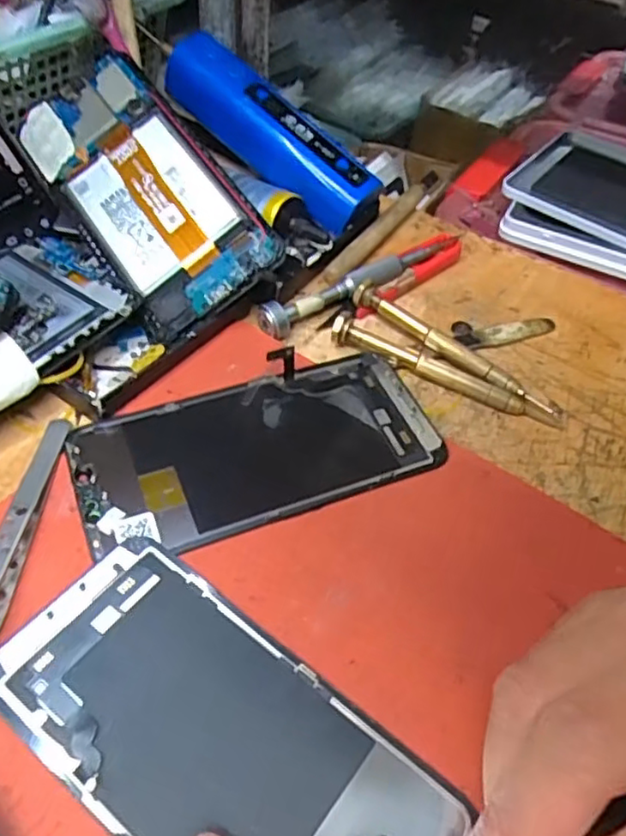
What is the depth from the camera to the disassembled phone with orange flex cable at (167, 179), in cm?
30.9
